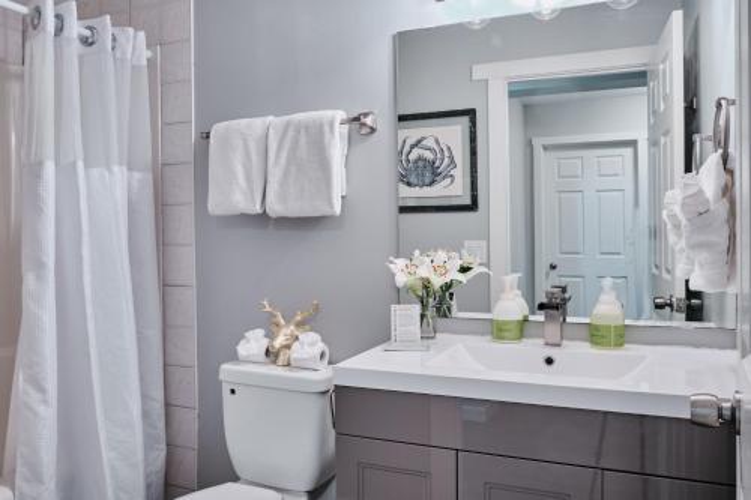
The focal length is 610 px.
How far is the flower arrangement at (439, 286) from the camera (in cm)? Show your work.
Edge pixels: (483, 265), (421, 335)
Real span ≈ 26.3 cm
Span in pixels = √((483 - 421)² + (335 - 265)²) = 94 px
Distance from the camera = focal length · real span / span in pixels = 610 · 26.3 / 94 = 170.7 cm
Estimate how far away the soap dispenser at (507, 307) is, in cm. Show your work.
Edge pixels: (513, 273), (507, 341)
Real span ≈ 18.4 cm
Span in pixels = √((513 - 507)² + (341 - 273)²) = 68 px
Distance from the camera = focal length · real span / span in pixels = 610 · 18.4 / 68 = 165.1 cm
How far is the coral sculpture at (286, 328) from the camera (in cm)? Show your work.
Edge pixels: (275, 307), (275, 365)
Real span ≈ 17.5 cm
Span in pixels = 365 - 307 = 58 px
Distance from the camera = focal length · real span / span in pixels = 610 · 17.5 / 58 = 184.1 cm
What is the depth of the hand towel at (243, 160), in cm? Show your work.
Edge pixels: (241, 118), (238, 215)
Real span ≈ 30.3 cm
Span in pixels = √((241 - 238)² + (215 - 118)²) = 97 px
Distance from the camera = focal length · real span / span in pixels = 610 · 30.3 / 97 = 190.5 cm
